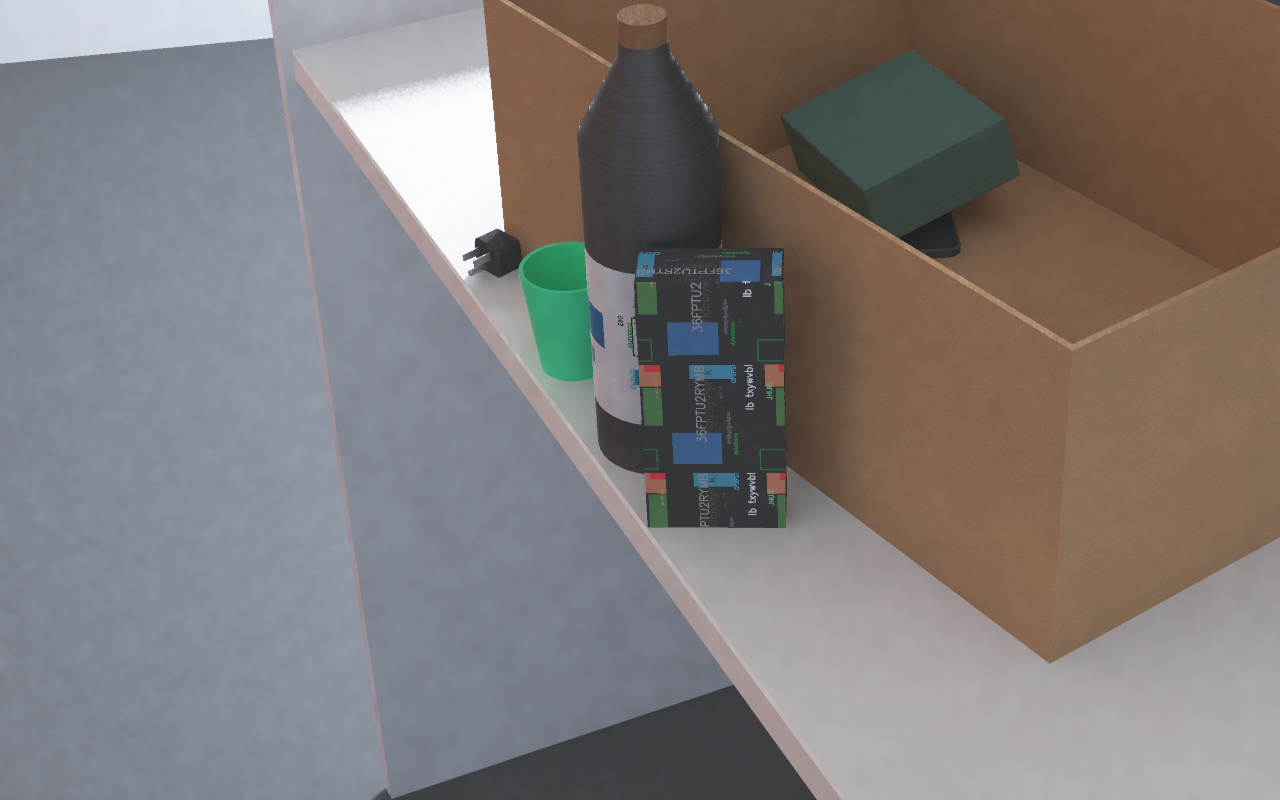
### How far is the box at (901,144) away from the bottle at (639,205) (metres)? Round it. Tell me briefly.
Best guess: 0.4 m.

### Is the distance from the camera to the surface at (571,203) greater than the distance to the bottle at (639,205)? Answer yes or no.
Yes.

### please estimate depth for the charger at (495,253)
(in metres) Round it. Tell me briefly.
It's about 1.7 m away.

### I need the depth offset of the surface at (39,594) relative to the surface at (1113,200), please. (in metres) Round it. Tell me briefly.
My estimate is 1.2 m.

### What is the distance between the camera and the box at (901,144) (metres)? Round it. Tell me briefly.
1.7 m from the camera.

### Depth check: which is nearer the camera, the surface at (749,404) or the surface at (1257,197)? Tell me briefly.
The surface at (749,404) is closer.

